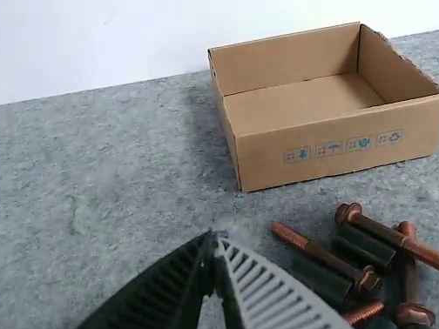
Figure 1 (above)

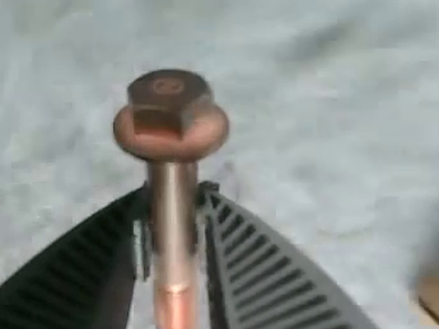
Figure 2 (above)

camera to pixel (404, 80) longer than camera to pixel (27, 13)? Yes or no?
Yes

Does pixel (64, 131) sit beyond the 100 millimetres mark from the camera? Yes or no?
Yes

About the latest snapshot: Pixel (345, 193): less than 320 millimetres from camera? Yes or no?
Yes

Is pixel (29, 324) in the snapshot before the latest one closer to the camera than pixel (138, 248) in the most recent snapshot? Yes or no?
No

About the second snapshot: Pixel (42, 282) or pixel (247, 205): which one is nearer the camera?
Pixel (42, 282)

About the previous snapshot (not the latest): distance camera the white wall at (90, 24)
415 millimetres

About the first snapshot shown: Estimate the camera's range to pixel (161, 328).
87 millimetres

